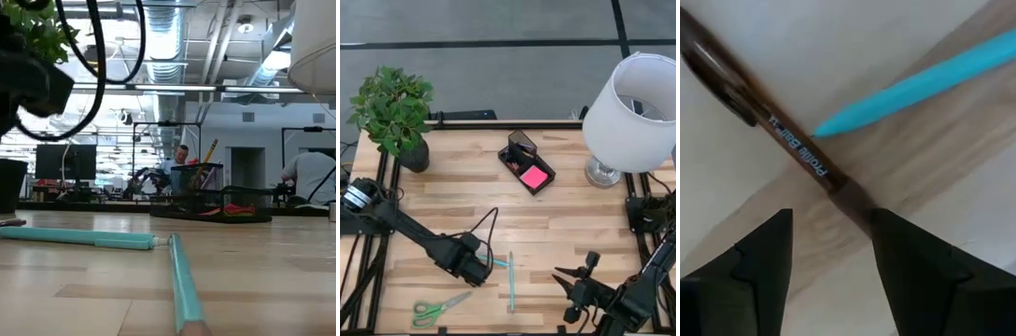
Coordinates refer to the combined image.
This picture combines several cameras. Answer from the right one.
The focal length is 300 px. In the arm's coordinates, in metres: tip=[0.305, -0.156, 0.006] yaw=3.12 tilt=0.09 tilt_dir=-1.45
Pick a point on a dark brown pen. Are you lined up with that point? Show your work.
Dark brown pen: pixel (785, 140)
Where the gripper would land: (832, 209)
Offset right in the image ≈ -0.018 m
Offset up in the image ≈ 0.029 m
Image right, in the arm's axes = (cos(yaw), sin(yaw)) = (cos(3.12), sin(3.12)) = (-1.000, 0.022)
Image up, in the arm's axes = (-sin(yaw), cos(yaw)) = (-0.022, -1.000)
Move = offset right × image right + offset up × image up = -0.018 × (-1.000, 0.022) + 0.029 × (-0.022, -1.000) = (0.017, -0.029) m
Target = tip + move = (0.305, -0.156) + (0.017, -0.029) = (0.322, -0.185) m
Length of the move = √(0.017² + (-0.029)²) = 0.034 m
Lined up (within 0.02 m)? 0.034 ≥ 0.02, so no
